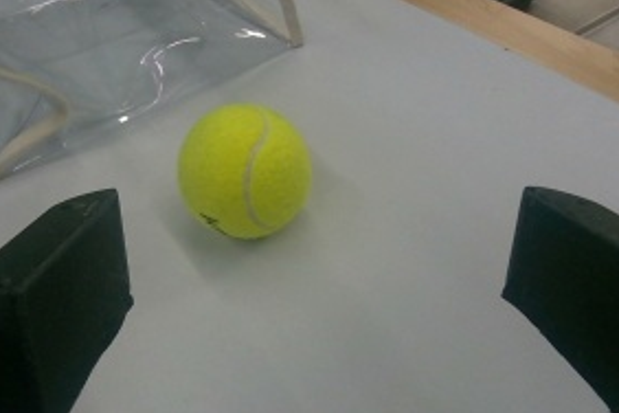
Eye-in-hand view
width across the tennis ball (cm): 6.4
the tennis ball depth estimate (cm): 21.4
camera range to the bag (cm): 38.5
